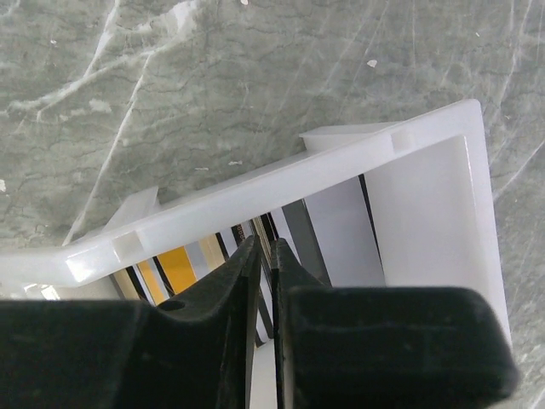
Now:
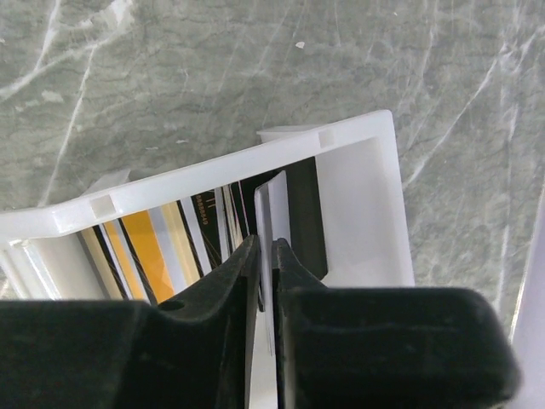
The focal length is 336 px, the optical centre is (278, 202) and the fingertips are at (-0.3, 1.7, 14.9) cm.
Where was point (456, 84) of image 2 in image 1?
[535, 116]
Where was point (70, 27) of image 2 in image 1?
[127, 31]
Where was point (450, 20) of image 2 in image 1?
[536, 44]
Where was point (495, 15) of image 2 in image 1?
out of view
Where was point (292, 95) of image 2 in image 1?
[358, 118]
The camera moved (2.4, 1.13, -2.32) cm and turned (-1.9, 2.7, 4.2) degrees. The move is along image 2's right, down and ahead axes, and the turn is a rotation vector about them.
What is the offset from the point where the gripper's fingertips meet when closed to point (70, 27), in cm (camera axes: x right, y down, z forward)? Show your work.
Match in image 1: (127, 31)
Lens distortion: small
Without the rotation = (127, 31) rotated by (1.9, -2.7, -4.2) degrees = (92, 25)
Shift in x = 92 - 70 = 22 px
Pixels from centre = 92 - 278 = -186 px
Depth = (focal length × move right - pixels from centre × move ahead) / shift = (336 × 2.4 - (-186) × (-2.32)) / 22 = (806.4 - 431.52) / 22 = 374.88 / 22 = 17.0 cm
Right of the camera ≈ -10.7 cm
Down from the camera ≈ -9.0 cm
From the fingertips = (right, down, depth) - fingertips = (-10.7, -9.0, 17.0) - (-0.3, 1.7, 14.9) = (-10.4, -10.7, 2.1) cm
Would the fingertips close on that exact spot? no
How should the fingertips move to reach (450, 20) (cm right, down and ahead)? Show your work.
Match in image 1: (536, 44)
Lens distortion: small
Without the rotation = (536, 44) rotated by (1.9, -2.7, -4.2) degrees = (503, 18)
Shift in x = 503 - 450 = 53 px
Pixels from centre = 503 - 278 = 225 px
Depth = (focal length × move right - pixels from centre × move ahead) / shift = (336 × 2.4 - 225 × (-2.32)) / 53 = (806.4 - (-522)) / 53 = 1328.4 / 53 = 25.1 cm
Right of the camera ≈ 13.0 cm
Down from the camera ≈ -13.8 cm
From the fingertips = (right, down, depth) - fingertips = (13.0, -13.8, 25.1) - (-0.3, 1.7, 14.9) = (13.3, -15.5, 10.2) cm
Would the fingertips close on that exact spot? no
